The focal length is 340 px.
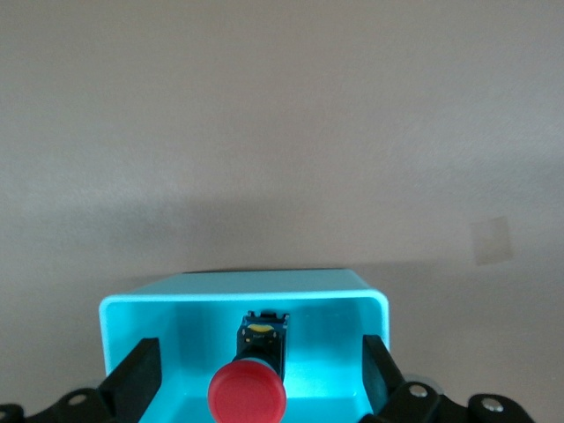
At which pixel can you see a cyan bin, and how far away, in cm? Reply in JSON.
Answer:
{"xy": [242, 292], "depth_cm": 17.6}

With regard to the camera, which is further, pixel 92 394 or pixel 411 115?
pixel 411 115

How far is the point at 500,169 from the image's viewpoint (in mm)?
218

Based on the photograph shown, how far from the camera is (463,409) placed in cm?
10.2

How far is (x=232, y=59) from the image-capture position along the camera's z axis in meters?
0.23

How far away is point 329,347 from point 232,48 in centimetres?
21.3

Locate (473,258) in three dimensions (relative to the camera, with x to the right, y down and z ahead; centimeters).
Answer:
(12.5, 2.9, 22.4)

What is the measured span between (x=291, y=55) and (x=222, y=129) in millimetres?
66

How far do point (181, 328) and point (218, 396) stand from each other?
9.1 centimetres

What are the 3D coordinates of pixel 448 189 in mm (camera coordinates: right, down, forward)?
(107, -17, 222)

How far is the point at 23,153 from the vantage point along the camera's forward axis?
0.24 meters

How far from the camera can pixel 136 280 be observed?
244 millimetres

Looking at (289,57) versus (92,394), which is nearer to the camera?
(92,394)

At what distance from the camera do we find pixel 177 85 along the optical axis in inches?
9.04

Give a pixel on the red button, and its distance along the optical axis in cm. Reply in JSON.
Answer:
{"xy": [248, 393], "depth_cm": 16.0}

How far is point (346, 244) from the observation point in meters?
0.23

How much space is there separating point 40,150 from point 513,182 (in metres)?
0.32

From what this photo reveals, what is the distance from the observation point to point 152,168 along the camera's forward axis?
236mm
